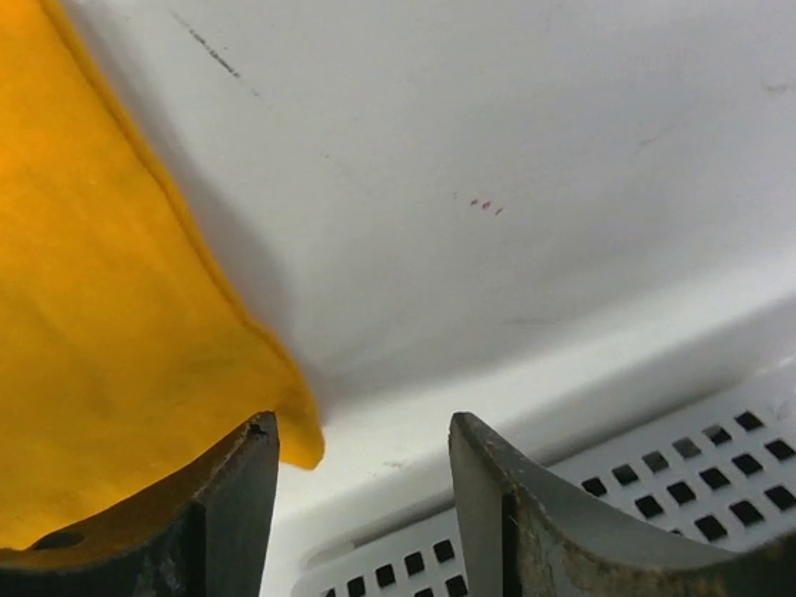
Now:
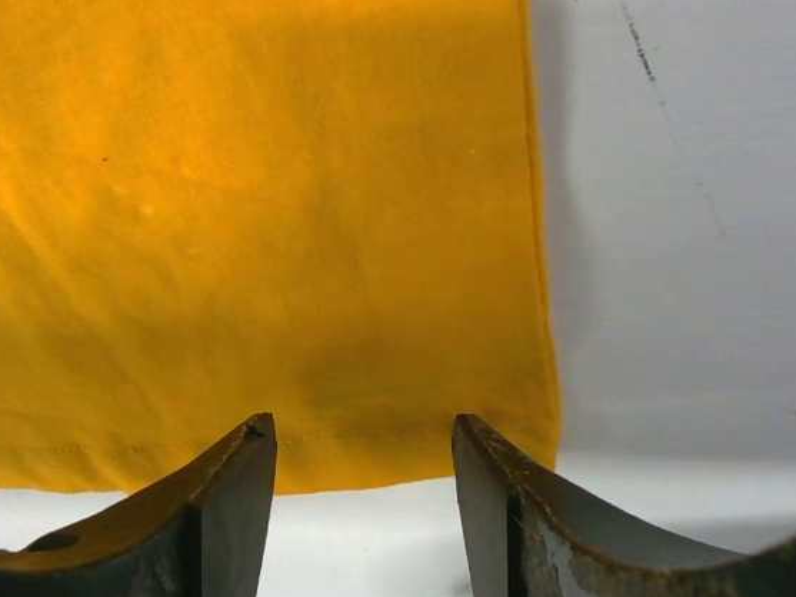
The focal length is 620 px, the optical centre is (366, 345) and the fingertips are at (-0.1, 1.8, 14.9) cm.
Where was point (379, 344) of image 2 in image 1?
[100, 383]
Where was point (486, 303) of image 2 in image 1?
[184, 316]
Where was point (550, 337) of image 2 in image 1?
[258, 329]
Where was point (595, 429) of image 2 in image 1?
[344, 391]
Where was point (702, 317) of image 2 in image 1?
[388, 269]
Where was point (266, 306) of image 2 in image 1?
out of view
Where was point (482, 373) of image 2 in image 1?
[213, 379]
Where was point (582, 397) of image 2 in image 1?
[319, 367]
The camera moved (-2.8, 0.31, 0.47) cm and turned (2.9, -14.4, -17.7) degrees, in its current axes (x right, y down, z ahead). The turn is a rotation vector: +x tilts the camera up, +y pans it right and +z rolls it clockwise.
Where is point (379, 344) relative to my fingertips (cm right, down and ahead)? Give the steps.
Same point in image 1: (100, 383)
Lens distortion: small
Corrected for the turn = (100, 383) rotated by (-2.9, 14.4, 17.7) degrees = (264, 356)
Disparity in x = 264 - 379 = -115 px
Pixels from centre = 264 - 366 = -102 px
Depth = (focal length * move right - pixels from centre * move ahead) / disparity = (620 * (-2.8) - (-102) * 0.47) / (-115) = (-1736 - (-47.94)) / (-115) = -1688.06 / (-115) = 14.7 cm
Right of the camera = (x - centre x) * depth / focal length = (379 - 366) * 14.7 / 620 = 0.3 cm
Down from the camera = (y - centre y) * depth / focal length = (344 - 345) * 14.7 / 620 = 0.0 cm
Offset = (right, down, depth) - fingertips = (0.3, 0.0, 14.7) - (-0.1, 1.8, 14.9) = (0.4, -1.8, -0.2) cm
Between the fingers? maybe
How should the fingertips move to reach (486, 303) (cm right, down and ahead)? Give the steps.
Same point in image 1: (184, 316)
Lens distortion: small
Corrected for the turn = (184, 316) rotated by (-2.9, 14.4, 17.7) degrees = (355, 319)
Disparity in x = 355 - 486 = -131 px
Pixels from centre = 355 - 366 = -11 px
Depth = (focal length * move right - pixels from centre * move ahead) / disparity = (620 * (-2.8) - (-11) * 0.47) / (-131) = (-1736 - (-5.17)) / (-131) = -1730.83 / (-131) = 13.2 cm
Right of the camera = (x - centre x) * depth / focal length = (486 - 366) * 13.2 / 620 = 2.6 cm
Down from the camera = (y - centre y) * depth / focal length = (303 - 345) * 13.2 / 620 = -0.9 cm
Offset = (right, down, depth) - fingertips = (2.6, -0.9, 13.2) - (-0.1, 1.8, 14.9) = (2.7, -2.7, -1.7) cm
Between the fingers? no
